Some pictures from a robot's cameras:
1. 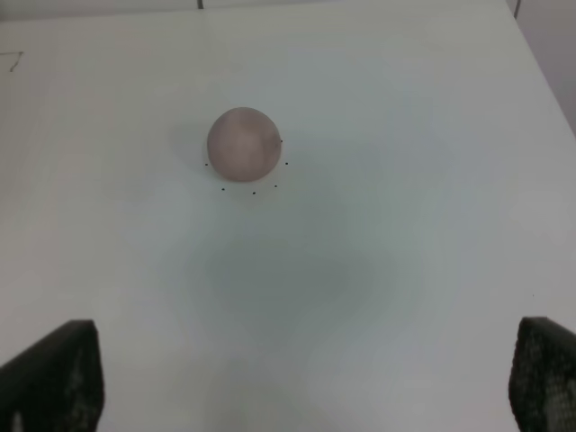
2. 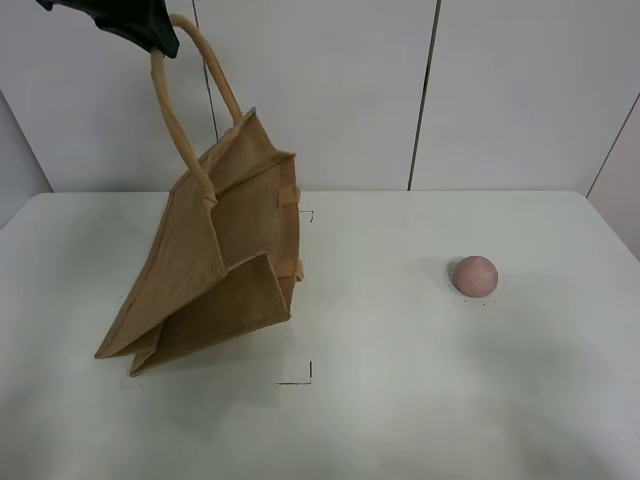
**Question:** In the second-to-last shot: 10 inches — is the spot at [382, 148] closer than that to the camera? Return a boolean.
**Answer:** false

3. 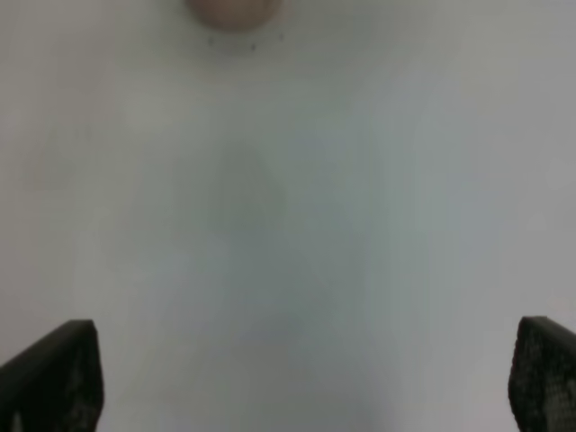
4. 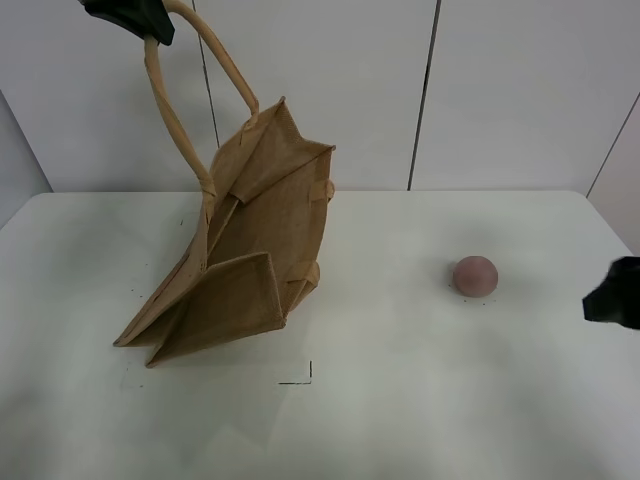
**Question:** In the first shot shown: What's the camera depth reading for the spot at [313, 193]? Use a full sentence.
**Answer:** Seen from the camera, the spot at [313, 193] lies at a depth of 19.1 inches.

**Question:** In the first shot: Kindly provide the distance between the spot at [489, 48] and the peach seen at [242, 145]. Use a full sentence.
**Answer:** The spot at [489, 48] and the peach seen at [242, 145] sit about 13.7 inches from each other.

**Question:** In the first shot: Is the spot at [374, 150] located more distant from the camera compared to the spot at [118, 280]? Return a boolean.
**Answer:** true

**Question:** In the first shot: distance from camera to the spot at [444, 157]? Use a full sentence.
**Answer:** The distance between the camera and the spot at [444, 157] comes out to 20.1 inches.

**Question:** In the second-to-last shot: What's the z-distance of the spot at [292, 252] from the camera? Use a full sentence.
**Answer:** The spot at [292, 252] sits 12.7 inches from the camera.

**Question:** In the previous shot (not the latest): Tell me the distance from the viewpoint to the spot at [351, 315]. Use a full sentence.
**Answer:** Looking through the camera, the spot at [351, 315] is about 12.4 inches away.

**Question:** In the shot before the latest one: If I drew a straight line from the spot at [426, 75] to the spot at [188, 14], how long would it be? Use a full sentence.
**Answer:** The distance from the spot at [426, 75] to the spot at [188, 14] is 6.2 inches.

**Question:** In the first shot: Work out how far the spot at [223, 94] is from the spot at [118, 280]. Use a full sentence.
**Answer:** The 3D distance between the spot at [223, 94] and the spot at [118, 280] comes to 9.6 inches.

